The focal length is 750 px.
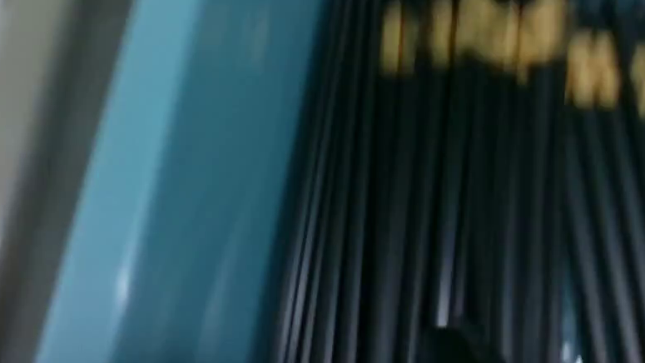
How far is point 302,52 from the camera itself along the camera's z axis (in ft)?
0.797

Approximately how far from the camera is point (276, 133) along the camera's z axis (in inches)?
8.86

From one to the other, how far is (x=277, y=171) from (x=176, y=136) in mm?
68

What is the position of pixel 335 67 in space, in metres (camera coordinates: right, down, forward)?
(0.004, -0.037, 0.247)

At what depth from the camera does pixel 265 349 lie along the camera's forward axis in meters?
0.221

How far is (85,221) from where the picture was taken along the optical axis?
0.153m

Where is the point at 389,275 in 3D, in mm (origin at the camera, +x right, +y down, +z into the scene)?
(19, 27, 217)

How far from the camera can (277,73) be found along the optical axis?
0.729 ft

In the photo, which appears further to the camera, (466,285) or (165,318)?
(466,285)

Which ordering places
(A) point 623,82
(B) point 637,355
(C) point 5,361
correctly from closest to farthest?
(C) point 5,361
(B) point 637,355
(A) point 623,82

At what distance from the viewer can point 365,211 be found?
0.226 metres

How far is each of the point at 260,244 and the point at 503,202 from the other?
7.3 cm

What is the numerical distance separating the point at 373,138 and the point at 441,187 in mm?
26

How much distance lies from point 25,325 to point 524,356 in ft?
0.428

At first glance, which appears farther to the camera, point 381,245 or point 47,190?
point 381,245

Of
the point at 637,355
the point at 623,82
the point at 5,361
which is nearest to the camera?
the point at 5,361

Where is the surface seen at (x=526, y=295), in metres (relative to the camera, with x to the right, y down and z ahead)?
(0.057, 0.032, 0.216)

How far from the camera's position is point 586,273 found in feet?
0.712

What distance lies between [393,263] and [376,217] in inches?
0.62

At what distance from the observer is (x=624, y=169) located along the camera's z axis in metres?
0.229

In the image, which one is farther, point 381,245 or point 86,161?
point 381,245

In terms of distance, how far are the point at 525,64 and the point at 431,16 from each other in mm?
34

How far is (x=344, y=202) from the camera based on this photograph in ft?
0.741
